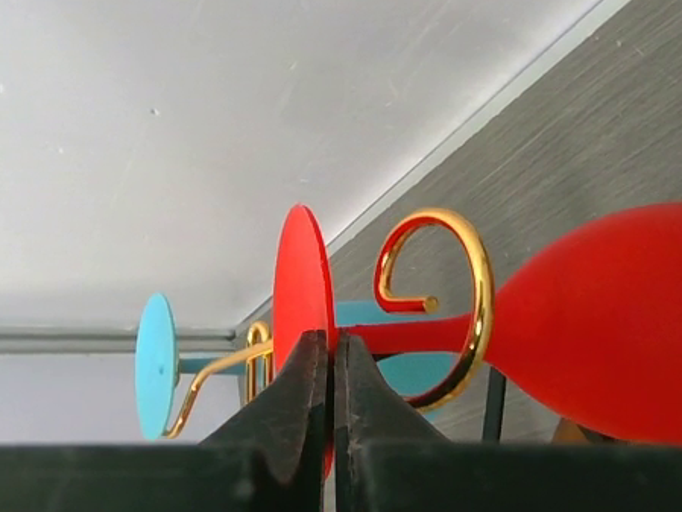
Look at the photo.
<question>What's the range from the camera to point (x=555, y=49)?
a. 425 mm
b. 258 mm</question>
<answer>a</answer>
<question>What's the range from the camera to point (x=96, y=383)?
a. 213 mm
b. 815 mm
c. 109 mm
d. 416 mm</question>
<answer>b</answer>
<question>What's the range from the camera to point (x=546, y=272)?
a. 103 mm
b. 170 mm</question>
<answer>b</answer>
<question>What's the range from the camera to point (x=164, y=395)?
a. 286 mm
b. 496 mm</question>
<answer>a</answer>
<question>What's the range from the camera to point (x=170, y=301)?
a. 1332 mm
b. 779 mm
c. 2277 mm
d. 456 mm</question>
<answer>b</answer>
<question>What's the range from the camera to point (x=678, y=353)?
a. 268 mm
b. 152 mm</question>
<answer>b</answer>
